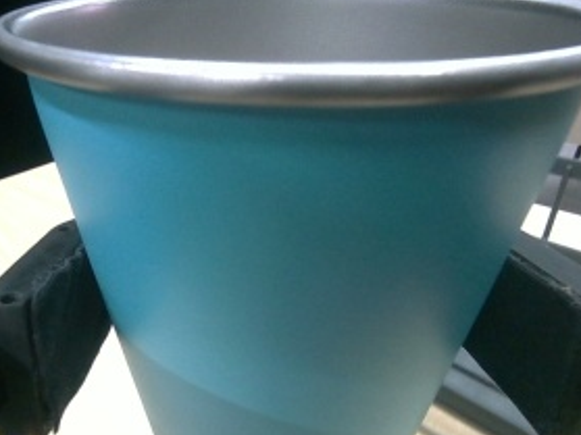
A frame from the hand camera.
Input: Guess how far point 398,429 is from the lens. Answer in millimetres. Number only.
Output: 76
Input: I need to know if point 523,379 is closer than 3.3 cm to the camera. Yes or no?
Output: No.
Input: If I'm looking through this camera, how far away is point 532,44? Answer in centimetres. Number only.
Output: 7.4
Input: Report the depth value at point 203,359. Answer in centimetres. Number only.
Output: 5.9
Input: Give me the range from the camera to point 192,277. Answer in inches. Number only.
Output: 2.0
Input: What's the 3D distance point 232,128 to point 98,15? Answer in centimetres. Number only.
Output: 5.6
